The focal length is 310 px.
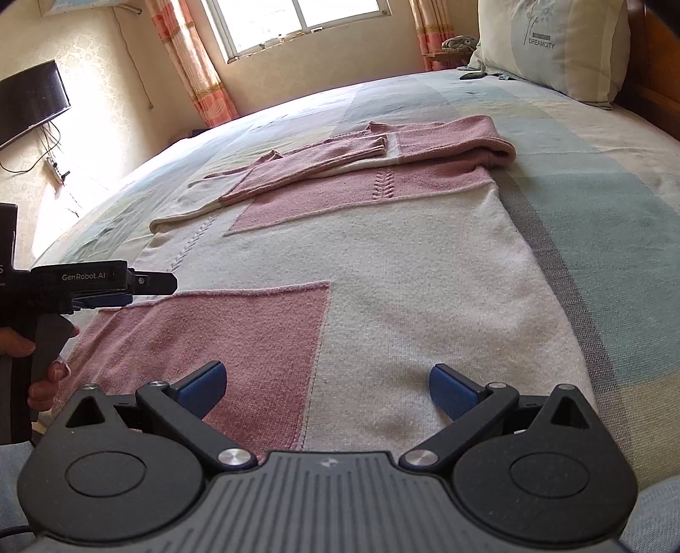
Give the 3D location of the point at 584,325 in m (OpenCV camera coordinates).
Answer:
(0.148, 0.019, 0.139)

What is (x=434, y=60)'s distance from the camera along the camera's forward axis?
5.197 feet

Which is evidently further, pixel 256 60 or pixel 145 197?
pixel 256 60

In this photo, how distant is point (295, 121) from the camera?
76.6 cm

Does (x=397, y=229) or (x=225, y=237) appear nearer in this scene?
(x=397, y=229)

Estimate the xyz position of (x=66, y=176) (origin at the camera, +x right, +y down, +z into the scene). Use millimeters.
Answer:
(-1664, -732, 1398)

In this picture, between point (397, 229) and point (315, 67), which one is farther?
point (315, 67)

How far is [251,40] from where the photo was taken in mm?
2010

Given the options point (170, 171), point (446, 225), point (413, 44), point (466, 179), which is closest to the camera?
point (446, 225)

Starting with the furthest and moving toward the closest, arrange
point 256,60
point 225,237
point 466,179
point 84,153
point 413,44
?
1. point 256,60
2. point 413,44
3. point 84,153
4. point 225,237
5. point 466,179

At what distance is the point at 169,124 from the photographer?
7.598 feet

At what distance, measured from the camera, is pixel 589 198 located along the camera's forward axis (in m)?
0.21

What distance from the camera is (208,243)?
0.34 m

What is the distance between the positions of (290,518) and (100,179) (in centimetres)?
242.2

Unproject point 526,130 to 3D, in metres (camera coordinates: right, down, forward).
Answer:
(0.298, -0.243, 0.363)

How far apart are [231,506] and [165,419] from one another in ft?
0.11

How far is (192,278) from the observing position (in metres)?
0.29

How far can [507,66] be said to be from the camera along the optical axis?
686 mm

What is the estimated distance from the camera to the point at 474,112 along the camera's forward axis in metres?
0.47

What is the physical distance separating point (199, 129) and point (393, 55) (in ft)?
5.82

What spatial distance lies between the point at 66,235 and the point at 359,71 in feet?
7.42

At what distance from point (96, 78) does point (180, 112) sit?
3.059 feet

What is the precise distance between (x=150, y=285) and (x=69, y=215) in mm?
1997
